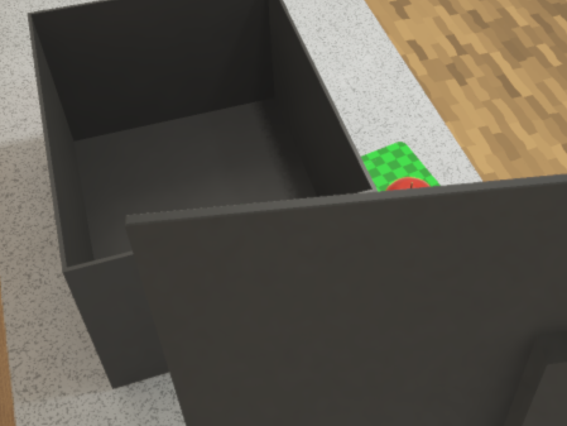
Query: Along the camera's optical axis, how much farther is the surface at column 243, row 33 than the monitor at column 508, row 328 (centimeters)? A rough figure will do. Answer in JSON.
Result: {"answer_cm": 49}
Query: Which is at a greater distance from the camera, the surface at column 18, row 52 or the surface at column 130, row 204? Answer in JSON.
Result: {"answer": "surface at column 18, row 52"}
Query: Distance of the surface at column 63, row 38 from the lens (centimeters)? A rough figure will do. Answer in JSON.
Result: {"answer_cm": 101}
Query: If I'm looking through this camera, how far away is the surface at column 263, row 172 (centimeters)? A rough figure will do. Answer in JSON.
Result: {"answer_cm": 109}
